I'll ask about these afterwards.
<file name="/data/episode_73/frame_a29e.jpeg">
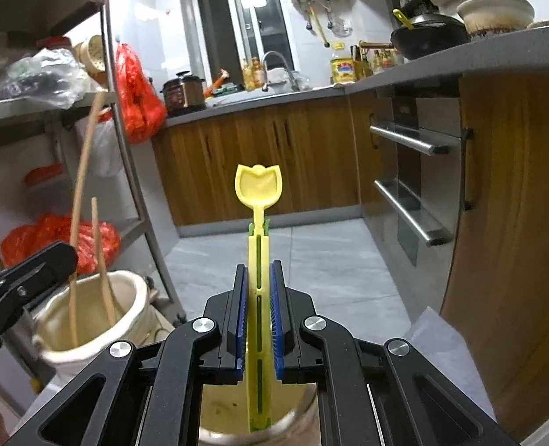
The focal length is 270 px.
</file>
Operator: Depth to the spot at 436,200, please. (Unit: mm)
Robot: 555mm
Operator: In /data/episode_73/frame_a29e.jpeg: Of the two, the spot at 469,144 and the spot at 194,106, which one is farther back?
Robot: The spot at 194,106
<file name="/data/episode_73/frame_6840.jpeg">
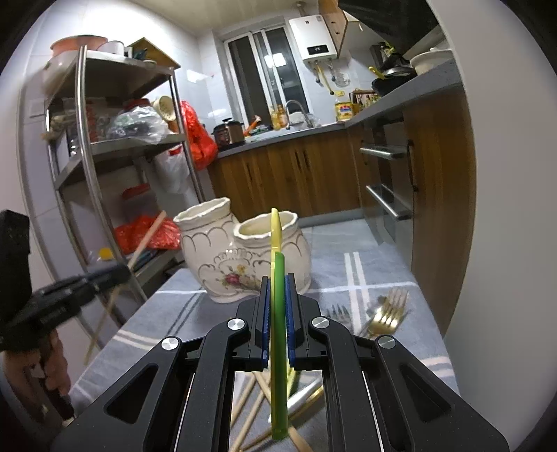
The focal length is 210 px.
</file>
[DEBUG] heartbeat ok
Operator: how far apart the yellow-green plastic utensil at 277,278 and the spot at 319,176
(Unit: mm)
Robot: 1590mm
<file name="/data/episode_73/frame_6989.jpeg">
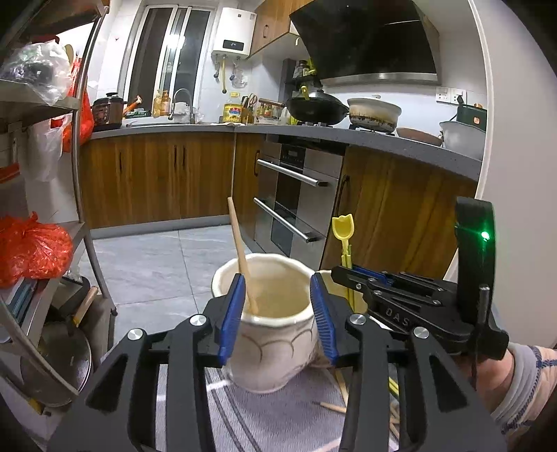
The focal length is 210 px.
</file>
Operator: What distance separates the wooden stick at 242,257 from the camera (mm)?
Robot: 177mm
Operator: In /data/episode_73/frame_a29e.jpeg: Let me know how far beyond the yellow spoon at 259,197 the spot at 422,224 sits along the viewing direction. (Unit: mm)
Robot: 497mm
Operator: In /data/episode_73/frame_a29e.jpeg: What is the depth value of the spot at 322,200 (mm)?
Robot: 1581mm
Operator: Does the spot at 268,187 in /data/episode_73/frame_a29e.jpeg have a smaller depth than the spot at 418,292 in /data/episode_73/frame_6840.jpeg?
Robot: Yep
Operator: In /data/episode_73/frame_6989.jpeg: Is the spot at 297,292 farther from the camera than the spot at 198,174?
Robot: Nope
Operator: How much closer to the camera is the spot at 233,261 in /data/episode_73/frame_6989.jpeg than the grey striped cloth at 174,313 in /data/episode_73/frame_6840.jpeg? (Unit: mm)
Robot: 106mm
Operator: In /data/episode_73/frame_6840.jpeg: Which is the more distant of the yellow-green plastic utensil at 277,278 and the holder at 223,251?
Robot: The holder
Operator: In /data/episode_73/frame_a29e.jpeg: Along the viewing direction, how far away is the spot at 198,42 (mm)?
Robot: 1796mm
